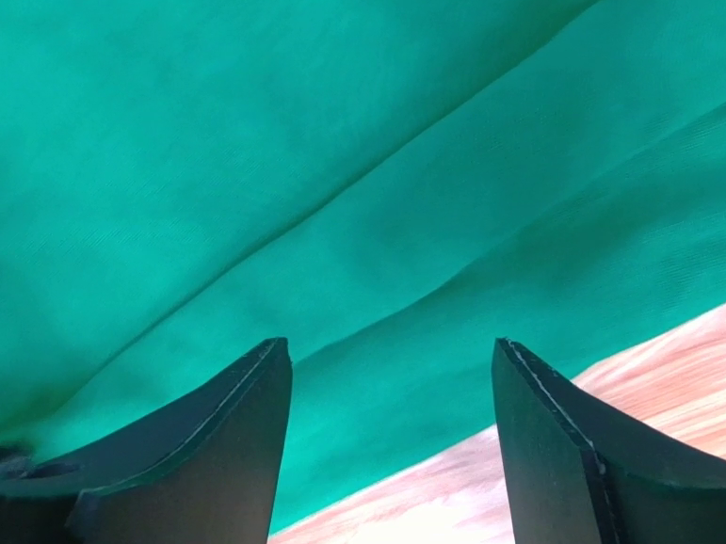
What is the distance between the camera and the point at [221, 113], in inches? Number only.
7.1
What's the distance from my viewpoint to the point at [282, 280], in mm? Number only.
189
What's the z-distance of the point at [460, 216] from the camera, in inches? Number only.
6.3
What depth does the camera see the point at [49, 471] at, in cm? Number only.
7.4
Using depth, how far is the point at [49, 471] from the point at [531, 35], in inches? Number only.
5.4
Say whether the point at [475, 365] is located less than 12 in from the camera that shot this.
Yes
